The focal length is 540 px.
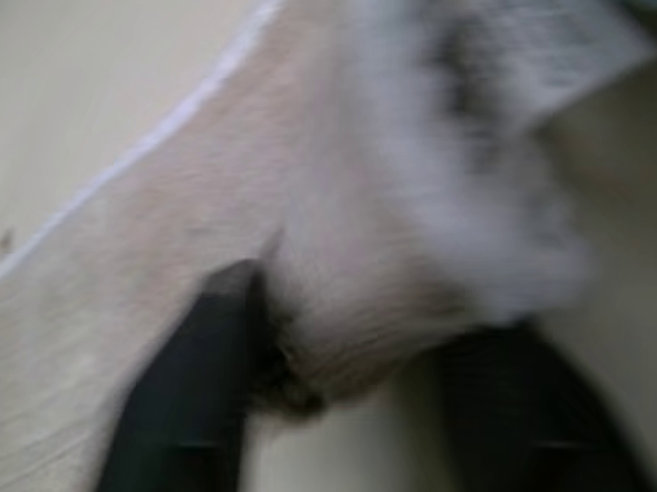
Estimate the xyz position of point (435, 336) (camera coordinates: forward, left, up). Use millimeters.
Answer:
(65, -12, -11)

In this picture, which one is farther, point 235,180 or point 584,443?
point 235,180

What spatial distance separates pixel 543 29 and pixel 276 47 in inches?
2.24

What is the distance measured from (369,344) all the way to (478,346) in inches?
0.50

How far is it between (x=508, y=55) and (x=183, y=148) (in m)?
0.079

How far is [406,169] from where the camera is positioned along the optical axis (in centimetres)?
6.2

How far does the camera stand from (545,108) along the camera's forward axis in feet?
0.260

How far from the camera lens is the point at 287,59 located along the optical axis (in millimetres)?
110

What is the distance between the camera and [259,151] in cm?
11.2

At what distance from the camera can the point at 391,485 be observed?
0.083 m

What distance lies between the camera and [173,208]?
0.413ft

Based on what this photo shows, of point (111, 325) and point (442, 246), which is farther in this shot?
point (111, 325)

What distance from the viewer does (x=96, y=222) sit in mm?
148

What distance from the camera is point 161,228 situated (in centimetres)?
12.8

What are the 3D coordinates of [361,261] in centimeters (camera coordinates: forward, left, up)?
(6.6, -0.4, -0.2)

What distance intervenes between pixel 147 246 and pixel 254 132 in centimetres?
4.1

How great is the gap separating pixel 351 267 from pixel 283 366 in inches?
0.75

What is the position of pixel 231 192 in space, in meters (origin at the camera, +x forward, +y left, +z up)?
(0.115, 0.021, 0.012)

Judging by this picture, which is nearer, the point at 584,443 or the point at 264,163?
the point at 584,443

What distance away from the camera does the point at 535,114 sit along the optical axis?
7.7 cm

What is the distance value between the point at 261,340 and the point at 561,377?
3.6 centimetres
